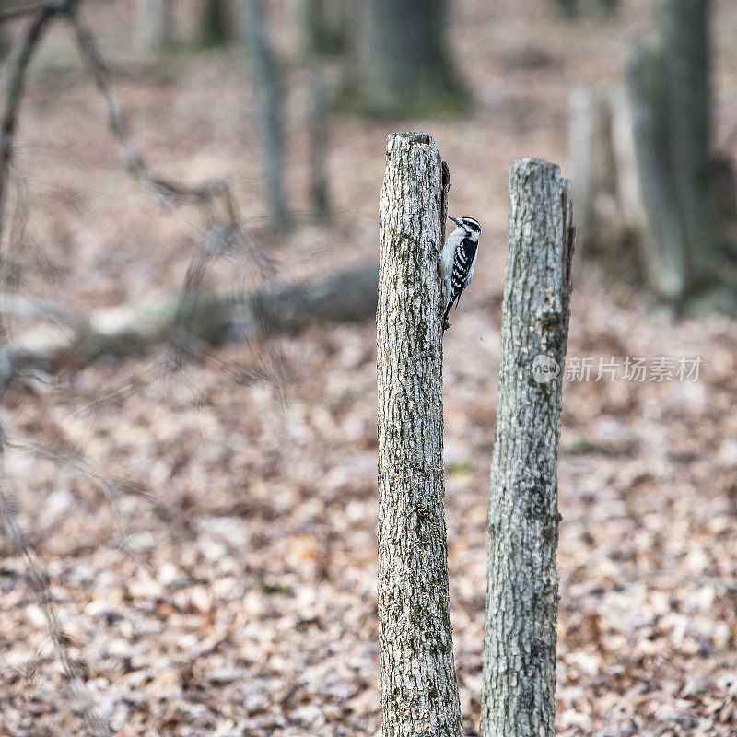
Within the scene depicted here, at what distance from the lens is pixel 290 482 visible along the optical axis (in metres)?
12.6

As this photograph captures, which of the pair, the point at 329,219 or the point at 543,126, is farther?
the point at 543,126

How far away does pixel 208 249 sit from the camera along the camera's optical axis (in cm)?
657

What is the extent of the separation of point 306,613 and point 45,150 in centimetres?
1725

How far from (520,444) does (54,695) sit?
3.52 m

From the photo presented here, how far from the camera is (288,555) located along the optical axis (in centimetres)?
1084

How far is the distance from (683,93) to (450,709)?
11458 mm

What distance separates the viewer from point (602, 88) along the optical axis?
57.2 ft

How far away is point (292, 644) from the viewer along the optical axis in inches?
360

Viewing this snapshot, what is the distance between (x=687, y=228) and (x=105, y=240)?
8334 mm

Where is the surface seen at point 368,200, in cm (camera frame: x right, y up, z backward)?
(-1, 256, -2345)

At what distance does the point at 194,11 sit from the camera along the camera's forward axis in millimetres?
52187

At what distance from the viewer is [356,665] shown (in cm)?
880

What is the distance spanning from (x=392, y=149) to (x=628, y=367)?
9.76 metres

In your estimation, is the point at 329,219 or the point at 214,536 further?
the point at 214,536

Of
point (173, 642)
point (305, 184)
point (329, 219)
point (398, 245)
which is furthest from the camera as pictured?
point (305, 184)

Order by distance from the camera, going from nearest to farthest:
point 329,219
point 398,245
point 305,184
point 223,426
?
1. point 398,245
2. point 329,219
3. point 223,426
4. point 305,184

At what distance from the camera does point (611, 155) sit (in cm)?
1748

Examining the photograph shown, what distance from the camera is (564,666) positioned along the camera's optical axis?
8.66 meters

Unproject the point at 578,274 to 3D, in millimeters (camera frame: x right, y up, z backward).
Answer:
(2509, 1130, -18406)

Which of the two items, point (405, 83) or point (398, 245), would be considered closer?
point (398, 245)

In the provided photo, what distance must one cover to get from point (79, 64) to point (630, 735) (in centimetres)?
3223

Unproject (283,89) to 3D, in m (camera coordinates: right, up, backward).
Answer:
(-1.89, 6.18, -34.09)
